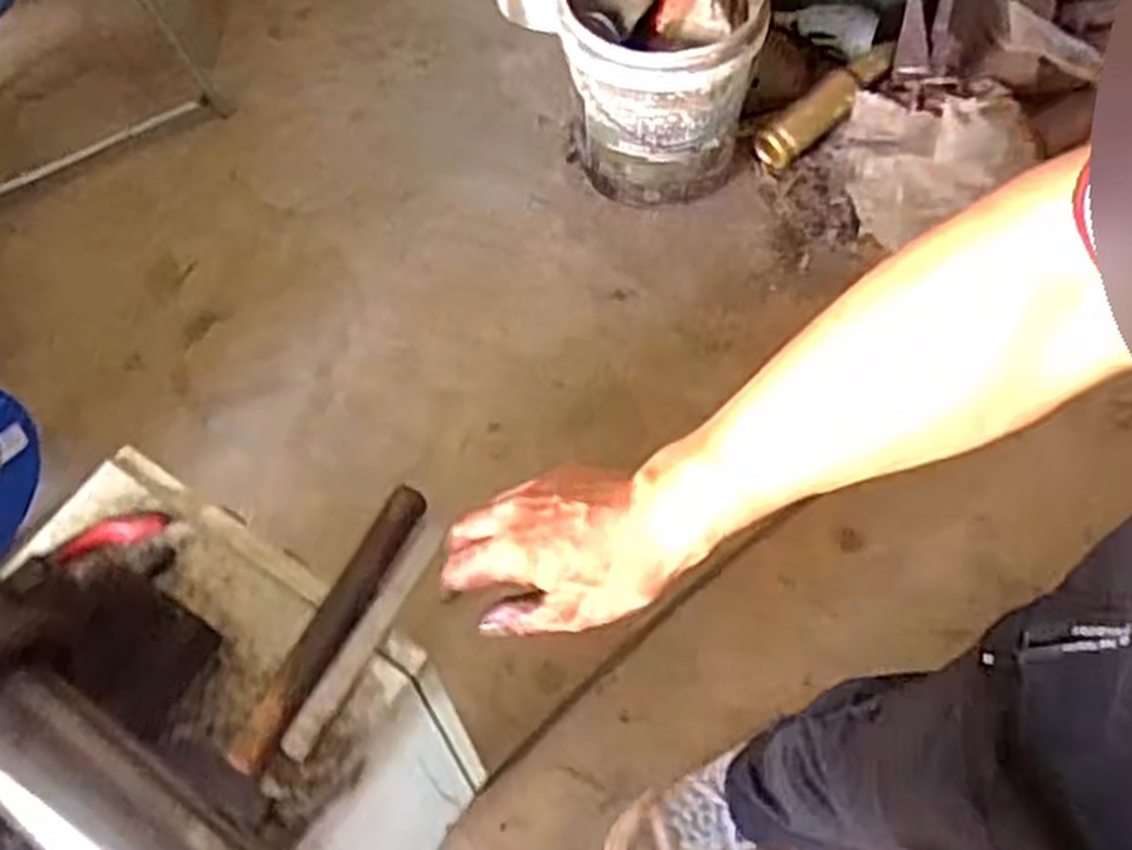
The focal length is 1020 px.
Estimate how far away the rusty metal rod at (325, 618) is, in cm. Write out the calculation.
Edge pixels: (417, 490), (239, 772)
Physical span: about 22.6 cm
Apparent span = sqrt((417 - 239)^2 + (772 - 490)^2) = 333 px
Depth = focal length * physical span / apparent span = 1020 * 22.6 / 333 = 69.2 cm
